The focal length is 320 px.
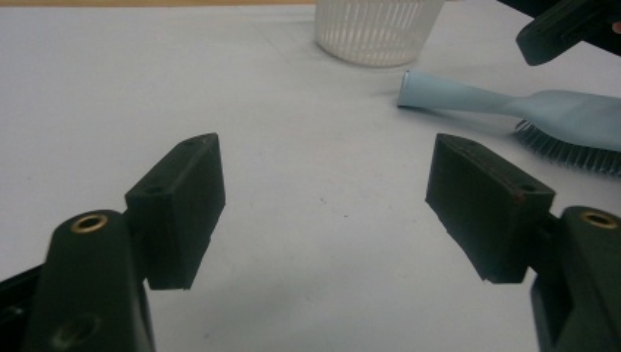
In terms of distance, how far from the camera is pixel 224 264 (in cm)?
14.9

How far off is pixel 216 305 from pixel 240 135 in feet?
0.39

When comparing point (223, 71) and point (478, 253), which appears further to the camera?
point (223, 71)

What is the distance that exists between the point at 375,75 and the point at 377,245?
8.04 inches

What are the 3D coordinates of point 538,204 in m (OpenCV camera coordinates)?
(0.053, 0.007, 0.073)

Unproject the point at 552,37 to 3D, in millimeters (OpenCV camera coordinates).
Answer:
(149, -85, 193)

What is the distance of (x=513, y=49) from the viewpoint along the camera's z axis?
17.52 inches

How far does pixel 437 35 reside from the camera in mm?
436

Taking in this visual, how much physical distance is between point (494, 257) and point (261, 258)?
104mm

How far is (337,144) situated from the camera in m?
0.23

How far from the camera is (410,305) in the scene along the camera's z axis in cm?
14.9

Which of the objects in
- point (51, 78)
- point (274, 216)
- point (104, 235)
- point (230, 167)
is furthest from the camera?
point (51, 78)

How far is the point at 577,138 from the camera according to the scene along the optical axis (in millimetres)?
232

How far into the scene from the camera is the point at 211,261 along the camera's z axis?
0.15 metres

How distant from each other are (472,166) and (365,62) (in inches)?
10.20

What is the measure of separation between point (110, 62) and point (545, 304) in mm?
310

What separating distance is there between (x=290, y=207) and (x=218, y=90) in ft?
0.43

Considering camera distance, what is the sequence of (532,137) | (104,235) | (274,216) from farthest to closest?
(532,137), (274,216), (104,235)

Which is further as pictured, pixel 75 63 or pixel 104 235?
pixel 75 63

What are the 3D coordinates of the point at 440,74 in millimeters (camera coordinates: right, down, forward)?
(144, -112, 348)

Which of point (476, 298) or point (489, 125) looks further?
point (489, 125)

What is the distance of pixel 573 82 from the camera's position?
1.281ft

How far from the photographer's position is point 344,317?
140 mm
